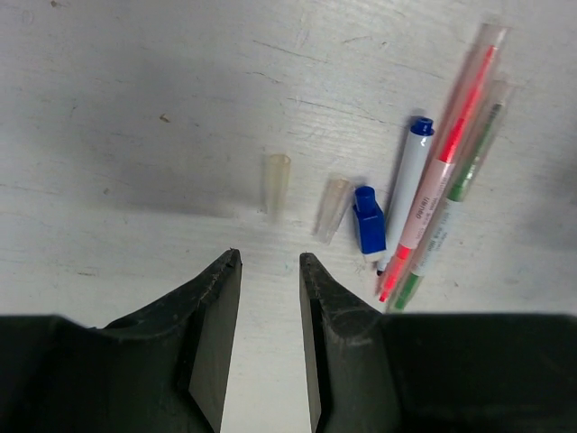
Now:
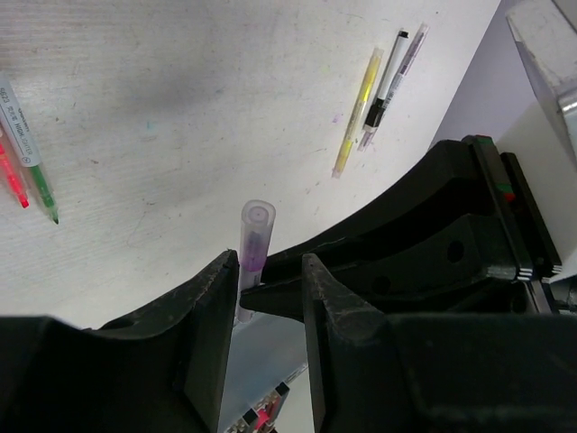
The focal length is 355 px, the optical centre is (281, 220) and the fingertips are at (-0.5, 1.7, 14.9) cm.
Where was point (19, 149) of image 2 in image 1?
[420, 259]
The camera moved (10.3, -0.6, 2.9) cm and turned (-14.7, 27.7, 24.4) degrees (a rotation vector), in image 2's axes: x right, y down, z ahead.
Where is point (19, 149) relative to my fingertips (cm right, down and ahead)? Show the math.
Match in image 1: (420, 259)
Lens distortion: small
With the camera's turn undone = (420, 259) rotated by (14.7, -27.7, -24.4) degrees = (231, 146)
Parallax in x = 231 - 19 = 212 px
Pixels from centre = 231 - 281 = -50 px
Depth = (focal length * move right - pixels from centre * move ahead) / parallax = (355 * 10.3 - (-50) * 2.9) / 212 = (3656.5 - (-145)) / 212 = 3801.5 / 212 = 17.9 cm
Right of the camera: about -13.4 cm
Down from the camera: about -3.6 cm
Offset = (right, down, depth) - fingertips = (-13.4, -3.6, 17.9) - (-0.5, 1.7, 14.9) = (-12.9, -5.3, 3.0) cm
Between the fingers? no
